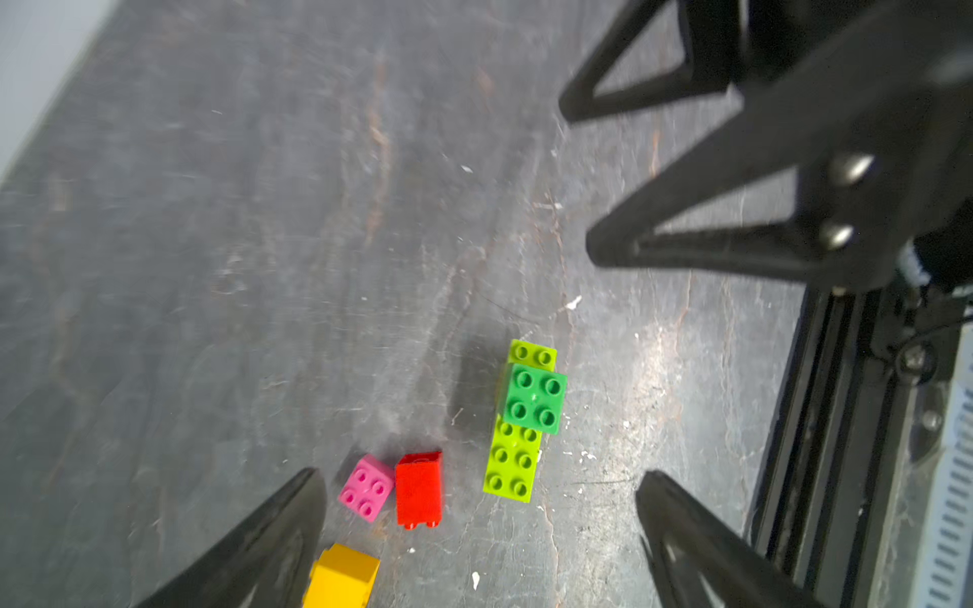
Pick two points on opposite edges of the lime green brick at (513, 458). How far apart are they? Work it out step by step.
Real size ≈ 3.1 cm
Opposite edges: (489, 454), (537, 463)
Size in pixels = √((537 − 489)² + (463 − 454)²) = 49 px
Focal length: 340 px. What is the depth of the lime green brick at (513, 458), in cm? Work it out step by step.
Distance = focal length × real size / size in pixels = 340 × 3.1 / 49 = 21.5 cm
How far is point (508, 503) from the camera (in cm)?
27.4
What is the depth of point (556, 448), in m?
0.280
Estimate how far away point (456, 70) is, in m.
0.333
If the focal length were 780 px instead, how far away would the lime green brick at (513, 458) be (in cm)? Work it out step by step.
Distance = focal length × real size / size in pixels = 780 × 3.1 / 49 = 49.3 cm
